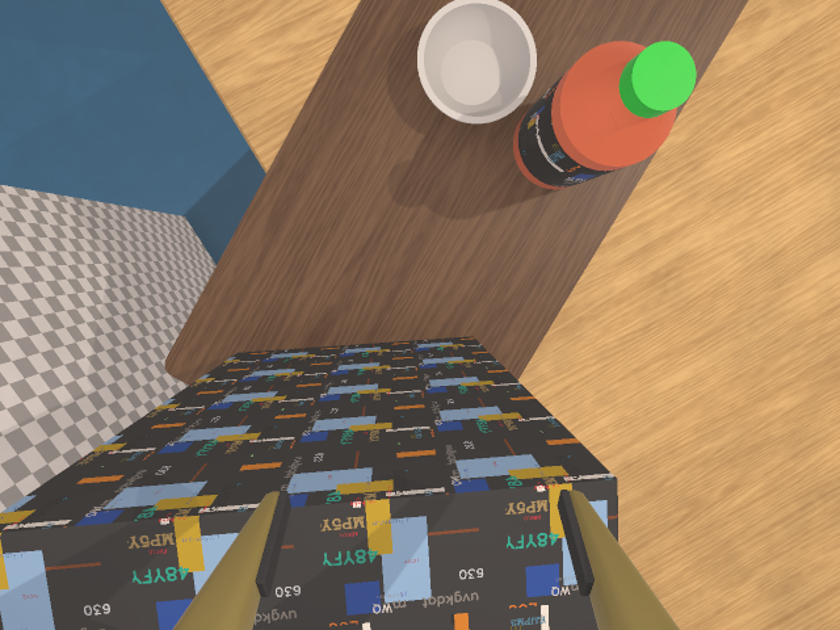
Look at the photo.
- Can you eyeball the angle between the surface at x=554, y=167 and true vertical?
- 0 deg
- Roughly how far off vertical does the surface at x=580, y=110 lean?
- 34 deg
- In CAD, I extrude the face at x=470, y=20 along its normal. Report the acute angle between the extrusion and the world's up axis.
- 57 deg
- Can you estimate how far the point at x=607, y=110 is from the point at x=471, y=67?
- 14.3 cm
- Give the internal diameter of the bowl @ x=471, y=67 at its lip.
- 7.2 cm
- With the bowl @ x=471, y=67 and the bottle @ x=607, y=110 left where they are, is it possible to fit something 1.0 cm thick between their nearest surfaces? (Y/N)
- N
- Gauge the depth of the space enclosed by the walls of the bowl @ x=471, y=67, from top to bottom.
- 2.3 cm
